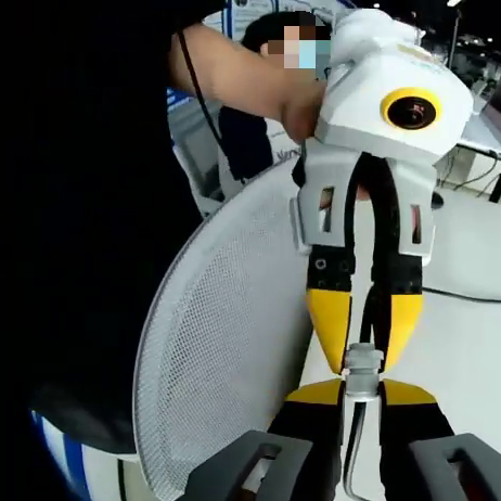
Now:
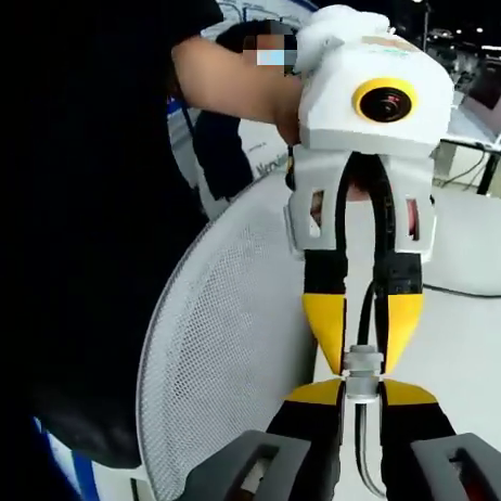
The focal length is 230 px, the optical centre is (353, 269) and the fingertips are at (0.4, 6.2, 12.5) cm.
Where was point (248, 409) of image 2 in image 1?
[241, 401]
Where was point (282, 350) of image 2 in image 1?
[277, 342]
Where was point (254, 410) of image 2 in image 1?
[247, 402]
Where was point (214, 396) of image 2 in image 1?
[209, 388]
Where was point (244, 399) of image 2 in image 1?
[237, 392]
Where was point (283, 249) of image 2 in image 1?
[288, 242]
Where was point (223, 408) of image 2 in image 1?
[217, 400]
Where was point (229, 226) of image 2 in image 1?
[237, 213]
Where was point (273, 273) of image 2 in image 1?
[276, 265]
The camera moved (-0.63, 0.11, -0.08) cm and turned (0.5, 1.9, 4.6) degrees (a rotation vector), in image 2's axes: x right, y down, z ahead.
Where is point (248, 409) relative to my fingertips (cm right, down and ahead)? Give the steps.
Match in image 1: (241, 401)
Lens distortion: too large to triangulate
Depth ≈ 20.5 cm
Right of the camera ≈ -11.9 cm
Down from the camera ≈ 15.8 cm
From the fingertips = (right, down, depth) - fingertips = (-11.9, 15.8, 20.5) - (0.4, 6.2, 12.5) = (-12.3, 9.6, 8.0) cm
If I closed now, would that point be between the fingertips? no
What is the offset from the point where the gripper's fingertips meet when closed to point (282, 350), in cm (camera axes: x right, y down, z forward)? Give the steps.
Match in image 1: (277, 342)
Lens distortion: small
Corrected for the turn = (277, 342) rotated by (-0.5, -1.9, -4.6) degrees = (275, 351)
Shift in x = 275 - 282 = -7 px, too small to triangulate
Depth ≈ 27.3 cm
Right of the camera ≈ -9.2 cm
Down from the camera ≈ 10.4 cm
From the fingertips = (right, down, depth) - fingertips = (-9.2, 10.4, 27.3) - (0.4, 6.2, 12.5) = (-9.6, 4.2, 14.8) cm
If I closed now, would that point be between the fingertips? no
